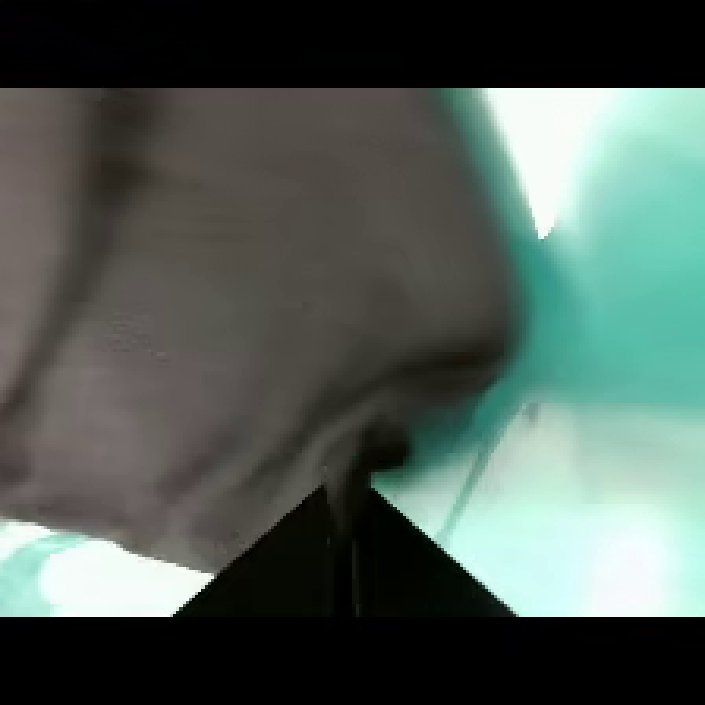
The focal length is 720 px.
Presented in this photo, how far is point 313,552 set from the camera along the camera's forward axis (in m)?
0.12

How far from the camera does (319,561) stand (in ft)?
0.40

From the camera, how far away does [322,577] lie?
0.12 metres

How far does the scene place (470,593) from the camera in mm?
112

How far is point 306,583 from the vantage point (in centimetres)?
11.3

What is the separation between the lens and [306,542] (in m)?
0.13

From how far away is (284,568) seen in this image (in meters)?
0.12

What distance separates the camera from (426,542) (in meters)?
0.13

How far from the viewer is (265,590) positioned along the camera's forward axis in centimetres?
11.1
